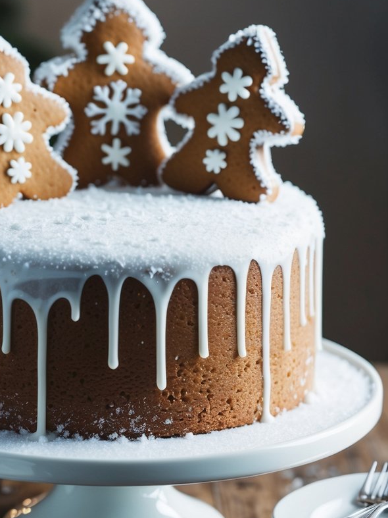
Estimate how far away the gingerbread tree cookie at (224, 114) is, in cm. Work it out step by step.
Edge pixels: (251, 25), (250, 202)
Real size ≈ 9.3 cm
Size in the image = √((251 − 250)² + (202 − 25)²) = 177 px
Focal length ≈ 2060 px
Distance = focal length × real size / size in the image = 2060 × 9.3 / 177 = 108.2 cm
